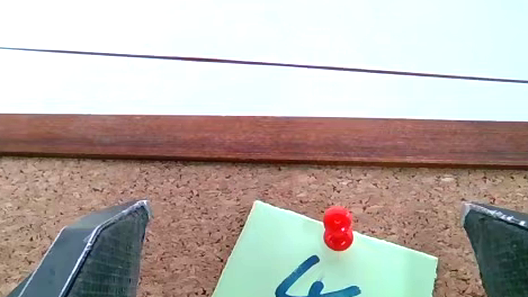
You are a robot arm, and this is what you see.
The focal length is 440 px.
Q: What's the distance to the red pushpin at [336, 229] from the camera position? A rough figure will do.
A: 12 centimeters
